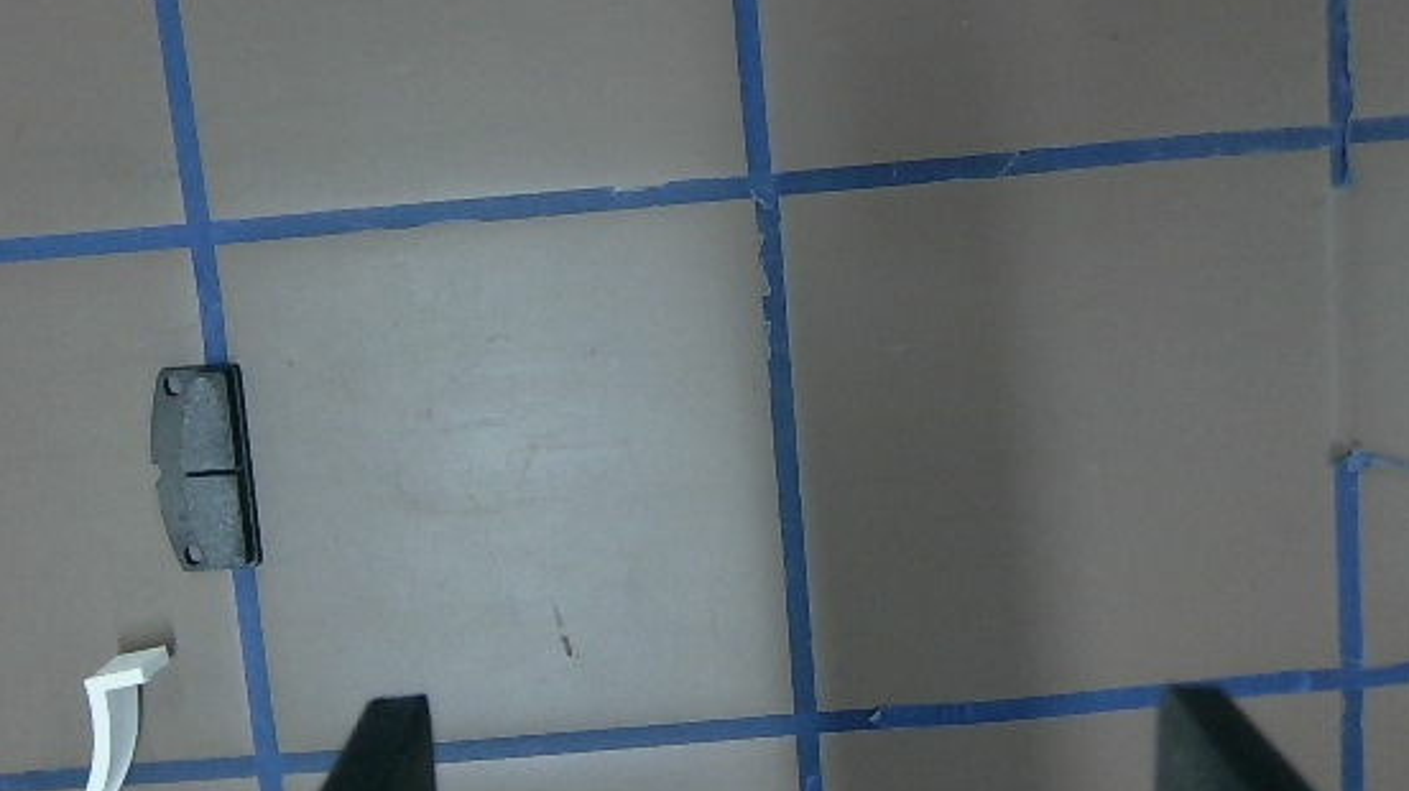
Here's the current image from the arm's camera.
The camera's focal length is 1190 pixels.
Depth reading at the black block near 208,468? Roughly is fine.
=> 514mm
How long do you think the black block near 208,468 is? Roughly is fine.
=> 90mm
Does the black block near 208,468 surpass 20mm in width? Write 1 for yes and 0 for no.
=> 1
